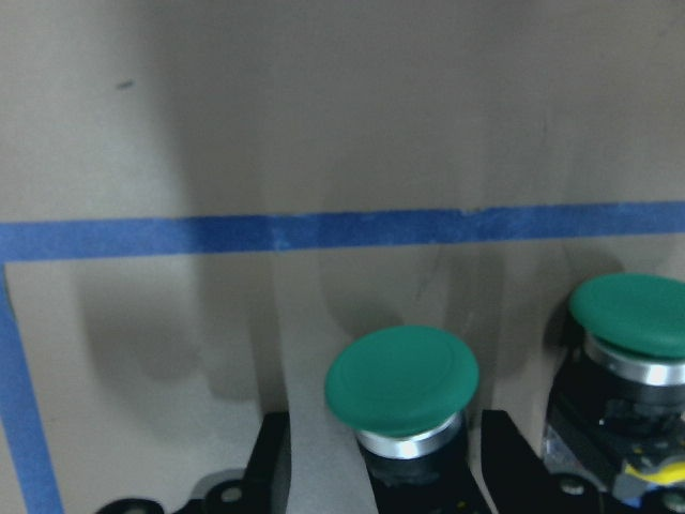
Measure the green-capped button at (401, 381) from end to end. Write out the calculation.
True span: about 3.7 cm
Edge pixels: (326, 381), (476, 381)
Span in the image = 476 - 326 = 150 px
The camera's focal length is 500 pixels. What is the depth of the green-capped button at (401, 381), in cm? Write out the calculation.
Distance = focal length * true span / span in the image = 500 * 3.7 / 150 = 12.3 cm
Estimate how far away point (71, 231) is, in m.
0.120
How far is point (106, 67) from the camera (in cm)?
11.0
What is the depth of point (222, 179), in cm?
12.2
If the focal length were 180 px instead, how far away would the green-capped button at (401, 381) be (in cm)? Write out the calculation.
Distance = focal length * true span / span in the image = 180 * 3.7 / 150 = 4.4 cm
